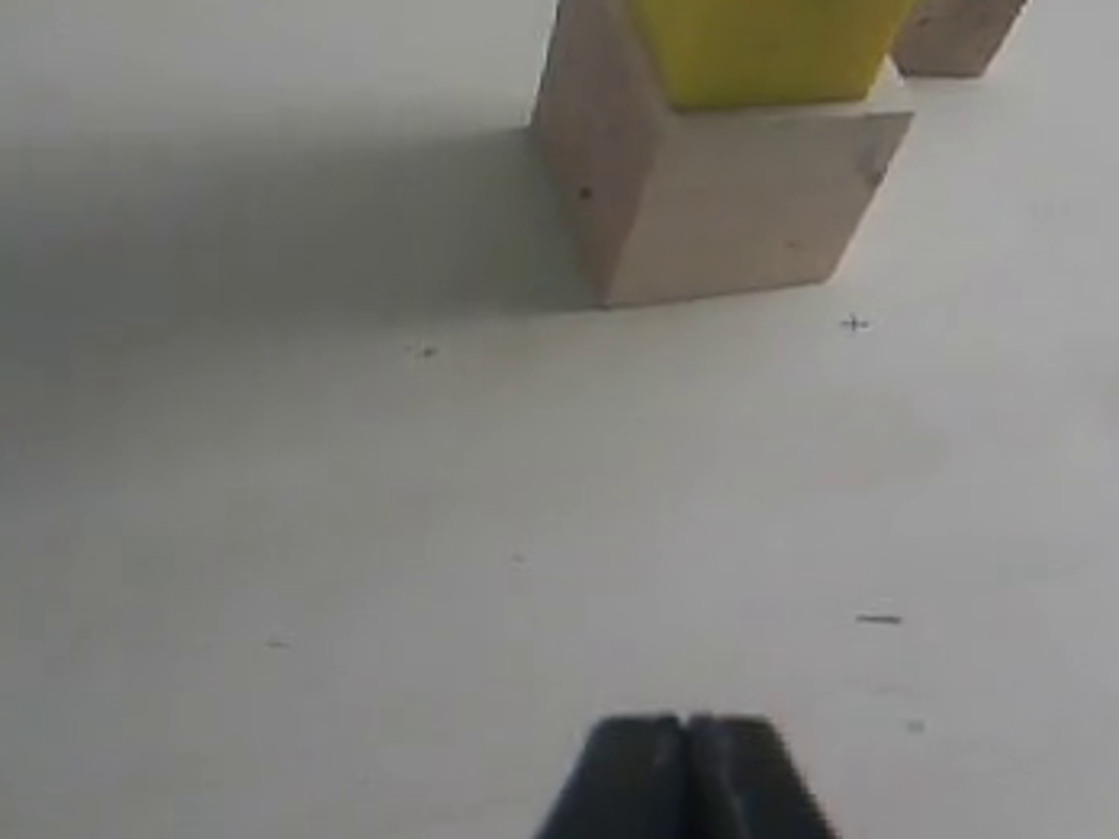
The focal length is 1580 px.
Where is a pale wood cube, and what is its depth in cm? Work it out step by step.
Position in the image: (699, 204)
Edges: (541, 89), (853, 233)
Size in the image = sqrt((853 - 541)**2 + (233 - 89)**2) = 344 px
Real size ~ 10.8 cm
Depth = focal length * real size / size in the image = 1580 * 10.8 / 344 = 49.6 cm
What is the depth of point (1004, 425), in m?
0.50
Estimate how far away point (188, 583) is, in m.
0.40
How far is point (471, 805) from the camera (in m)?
0.39
